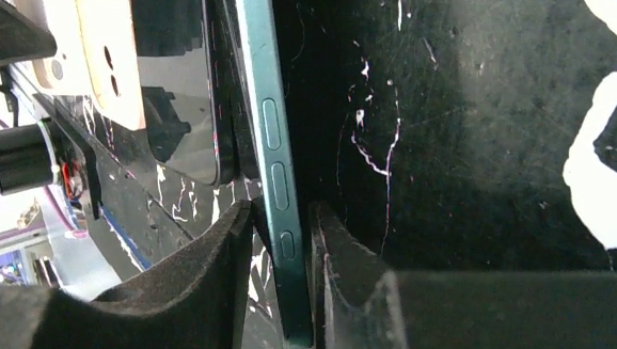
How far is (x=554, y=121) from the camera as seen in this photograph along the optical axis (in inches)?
3.49

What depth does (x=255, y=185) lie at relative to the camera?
0.593 ft

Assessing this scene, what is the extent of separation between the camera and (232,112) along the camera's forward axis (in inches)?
7.08

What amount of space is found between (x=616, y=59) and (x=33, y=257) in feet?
3.16

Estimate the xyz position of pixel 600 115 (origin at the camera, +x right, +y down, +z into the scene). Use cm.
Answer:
(5.2, -1.1, 8.2)

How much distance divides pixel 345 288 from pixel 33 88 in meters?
0.58

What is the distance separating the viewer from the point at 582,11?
0.08 meters

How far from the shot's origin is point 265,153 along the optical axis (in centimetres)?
11.6

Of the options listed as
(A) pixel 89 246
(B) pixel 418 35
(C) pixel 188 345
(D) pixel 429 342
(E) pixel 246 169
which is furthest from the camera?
(A) pixel 89 246

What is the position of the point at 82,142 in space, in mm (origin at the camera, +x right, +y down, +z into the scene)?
(-197, -28, 399)

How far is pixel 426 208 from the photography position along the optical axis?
11.9 cm

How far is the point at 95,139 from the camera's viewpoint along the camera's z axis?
36.2cm

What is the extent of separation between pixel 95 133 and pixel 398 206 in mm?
301

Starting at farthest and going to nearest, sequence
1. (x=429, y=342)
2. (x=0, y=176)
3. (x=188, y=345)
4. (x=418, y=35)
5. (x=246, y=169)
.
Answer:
1. (x=0, y=176)
2. (x=246, y=169)
3. (x=418, y=35)
4. (x=188, y=345)
5. (x=429, y=342)

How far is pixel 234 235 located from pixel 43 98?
0.48 m

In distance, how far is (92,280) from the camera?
52.4cm

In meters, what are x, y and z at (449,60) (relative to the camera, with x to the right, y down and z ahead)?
(0.031, -0.025, 0.102)

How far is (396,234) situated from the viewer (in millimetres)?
130

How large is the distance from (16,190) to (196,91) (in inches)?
13.23

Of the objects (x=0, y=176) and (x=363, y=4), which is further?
(x=0, y=176)

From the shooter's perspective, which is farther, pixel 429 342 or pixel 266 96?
pixel 266 96

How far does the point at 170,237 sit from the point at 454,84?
0.22 metres

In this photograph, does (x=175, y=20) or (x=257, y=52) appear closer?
(x=257, y=52)
